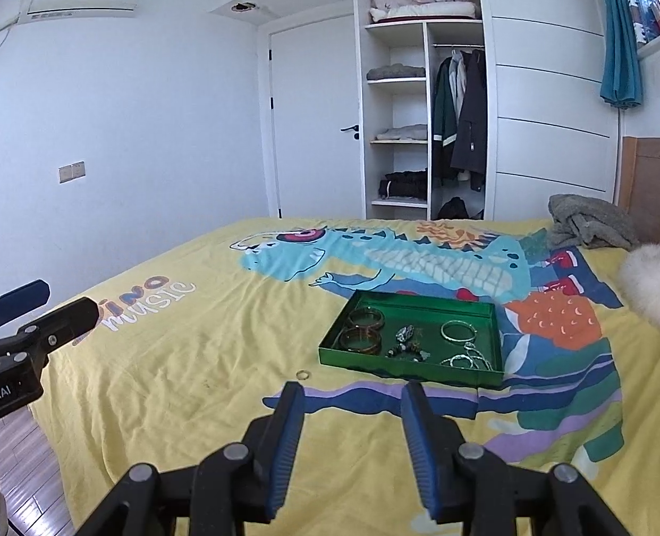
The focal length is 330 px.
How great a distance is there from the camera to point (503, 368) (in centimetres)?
42.6

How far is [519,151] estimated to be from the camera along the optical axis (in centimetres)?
139.7

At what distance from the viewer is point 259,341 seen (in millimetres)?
608

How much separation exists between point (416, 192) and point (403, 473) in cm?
176.9

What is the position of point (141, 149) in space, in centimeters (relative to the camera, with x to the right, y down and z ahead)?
(-123.1, -80.0, 177.8)

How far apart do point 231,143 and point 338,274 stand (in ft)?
6.804

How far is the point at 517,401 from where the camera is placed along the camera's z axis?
38.1 cm

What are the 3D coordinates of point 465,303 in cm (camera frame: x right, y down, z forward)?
(27.6, 6.9, 62.5)

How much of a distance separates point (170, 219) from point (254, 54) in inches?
65.05

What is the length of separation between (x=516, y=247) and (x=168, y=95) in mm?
2266

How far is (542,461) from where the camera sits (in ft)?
0.897

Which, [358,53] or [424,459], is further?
[358,53]

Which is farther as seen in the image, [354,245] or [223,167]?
[223,167]

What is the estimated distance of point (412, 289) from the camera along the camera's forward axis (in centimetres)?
75.0

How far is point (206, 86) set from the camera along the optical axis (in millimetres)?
2103

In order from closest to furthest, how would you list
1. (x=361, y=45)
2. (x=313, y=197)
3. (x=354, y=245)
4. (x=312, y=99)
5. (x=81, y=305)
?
1. (x=81, y=305)
2. (x=354, y=245)
3. (x=361, y=45)
4. (x=312, y=99)
5. (x=313, y=197)

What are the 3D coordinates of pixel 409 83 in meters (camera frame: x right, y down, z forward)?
(0.444, -1.109, 1.677)

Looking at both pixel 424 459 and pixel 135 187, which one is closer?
pixel 424 459

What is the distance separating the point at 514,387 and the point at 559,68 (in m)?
1.660

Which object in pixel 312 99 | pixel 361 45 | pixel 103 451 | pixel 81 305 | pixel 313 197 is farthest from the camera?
pixel 313 197

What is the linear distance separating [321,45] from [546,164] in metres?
1.918

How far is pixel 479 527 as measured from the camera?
0.045 metres

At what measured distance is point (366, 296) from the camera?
2.299ft
